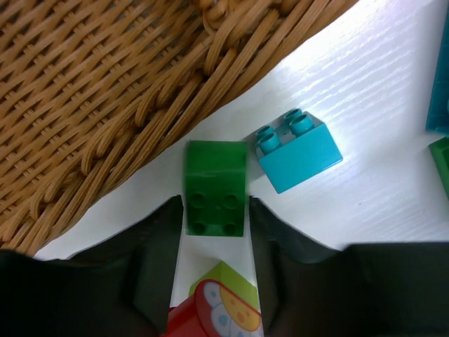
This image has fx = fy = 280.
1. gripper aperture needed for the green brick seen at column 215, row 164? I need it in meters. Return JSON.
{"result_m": 0.029}
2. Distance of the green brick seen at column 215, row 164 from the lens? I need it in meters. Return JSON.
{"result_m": 0.133}
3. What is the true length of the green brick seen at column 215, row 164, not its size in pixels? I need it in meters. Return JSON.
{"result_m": 0.049}
